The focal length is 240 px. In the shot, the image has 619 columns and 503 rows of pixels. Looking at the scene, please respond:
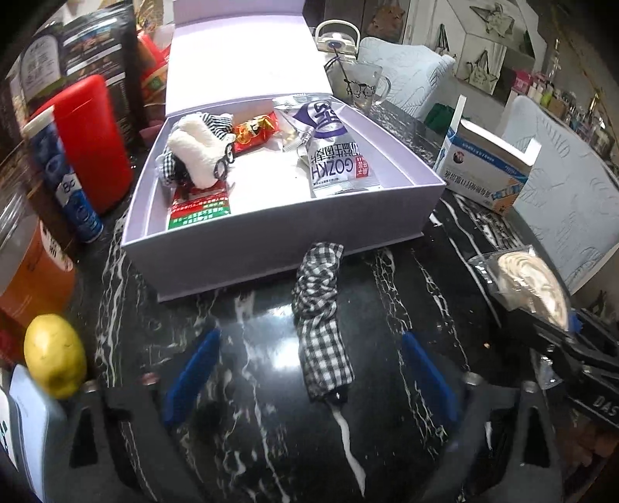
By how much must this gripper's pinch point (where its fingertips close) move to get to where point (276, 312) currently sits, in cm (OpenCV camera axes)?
(-2.0, -0.2, 1.6)

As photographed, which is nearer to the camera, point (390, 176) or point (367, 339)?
point (367, 339)

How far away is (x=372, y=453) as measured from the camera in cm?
9.7

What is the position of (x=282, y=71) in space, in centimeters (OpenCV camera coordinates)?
(-3.4, -25.8, 24.6)

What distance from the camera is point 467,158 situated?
211 mm

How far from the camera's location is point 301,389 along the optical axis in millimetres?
119

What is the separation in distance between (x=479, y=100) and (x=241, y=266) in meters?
2.402

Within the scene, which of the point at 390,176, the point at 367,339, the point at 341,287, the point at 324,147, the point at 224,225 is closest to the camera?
the point at 224,225

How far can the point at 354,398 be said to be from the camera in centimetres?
11.8

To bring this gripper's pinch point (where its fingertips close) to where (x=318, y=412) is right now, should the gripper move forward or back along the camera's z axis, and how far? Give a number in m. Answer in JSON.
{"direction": "back", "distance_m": 0.019}

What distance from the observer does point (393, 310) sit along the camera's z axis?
6.01 inches

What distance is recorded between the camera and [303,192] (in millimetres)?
213

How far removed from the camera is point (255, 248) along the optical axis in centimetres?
13.7

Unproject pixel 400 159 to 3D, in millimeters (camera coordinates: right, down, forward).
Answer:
(85, -94, 194)

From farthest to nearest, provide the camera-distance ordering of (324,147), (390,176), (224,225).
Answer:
(390,176)
(324,147)
(224,225)

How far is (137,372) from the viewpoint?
111mm

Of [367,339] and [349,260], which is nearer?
[367,339]

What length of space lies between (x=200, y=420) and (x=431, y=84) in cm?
68.5

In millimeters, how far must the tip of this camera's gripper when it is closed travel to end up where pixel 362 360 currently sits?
41

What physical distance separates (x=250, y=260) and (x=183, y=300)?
0.056 meters

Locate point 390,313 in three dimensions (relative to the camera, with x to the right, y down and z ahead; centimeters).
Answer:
(5.5, 3.5, 15.1)

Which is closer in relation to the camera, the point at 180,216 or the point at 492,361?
the point at 492,361

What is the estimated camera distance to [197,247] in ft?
0.393

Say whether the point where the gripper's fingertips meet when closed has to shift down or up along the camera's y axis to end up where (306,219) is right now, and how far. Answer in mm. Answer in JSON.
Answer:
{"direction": "up", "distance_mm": 59}

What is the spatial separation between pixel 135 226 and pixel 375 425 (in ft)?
0.605

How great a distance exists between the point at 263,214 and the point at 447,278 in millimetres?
153

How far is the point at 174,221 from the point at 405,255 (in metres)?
0.191
